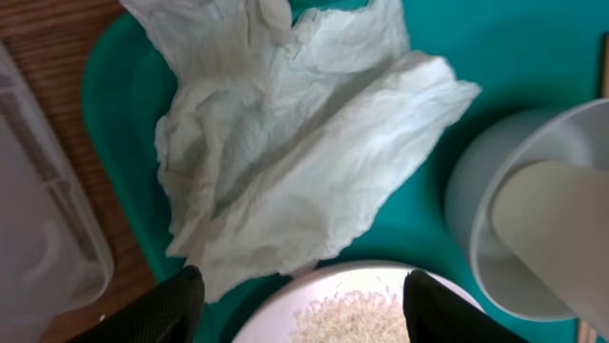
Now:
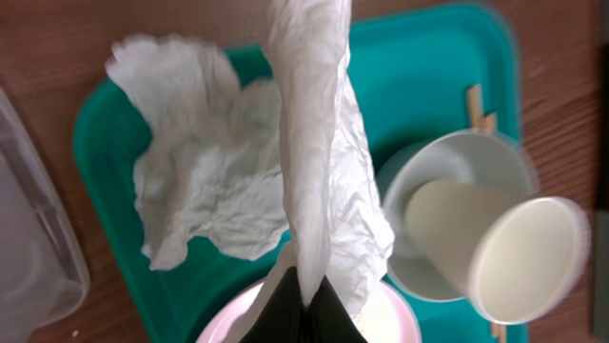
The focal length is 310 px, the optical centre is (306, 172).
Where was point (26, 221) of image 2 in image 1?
[36, 194]
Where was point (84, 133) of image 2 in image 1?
[94, 87]
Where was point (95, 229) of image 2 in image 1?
[116, 206]
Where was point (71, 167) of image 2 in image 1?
[84, 130]
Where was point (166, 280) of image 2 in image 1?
hidden
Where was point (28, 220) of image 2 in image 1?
[38, 193]
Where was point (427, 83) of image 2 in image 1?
[549, 25]
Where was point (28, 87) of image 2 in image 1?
[24, 25]
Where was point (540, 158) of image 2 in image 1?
out of view
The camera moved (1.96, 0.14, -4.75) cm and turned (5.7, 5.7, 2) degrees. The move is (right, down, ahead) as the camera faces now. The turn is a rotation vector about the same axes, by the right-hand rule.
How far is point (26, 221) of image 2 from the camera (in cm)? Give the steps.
In image 1: (36, 194)
Lens distortion: small
With the camera's turn undone = (36, 194) rotated by (-5.7, -5.7, -2) degrees = (-27, 240)
Disparity in x = -27 - 26 = -53 px
Pixels from centre = -27 - 306 = -333 px
Depth = (focal length · move right - pixels from centre · move ahead) / disparity = (310 · 1.96 - (-333) · (-4.75)) / (-53) = (607.6 - 1581.75) / (-53) = -974.15 / (-53) = 18.4 cm
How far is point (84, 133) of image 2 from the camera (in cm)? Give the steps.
In image 1: (94, 87)
Lens distortion: small
With the camera's turn undone = (94, 87) rotated by (-5.7, -5.7, -2) degrees = (48, 122)
Disparity in x = 48 - 84 = -36 px
Pixels from centre = 48 - 306 = -258 px
Depth = (focal length · move right - pixels from centre · move ahead) / disparity = (310 · 1.96 - (-258) · (-4.75)) / (-36) = (607.6 - 1225.5) / (-36) = -617.9 / (-36) = 17.2 cm
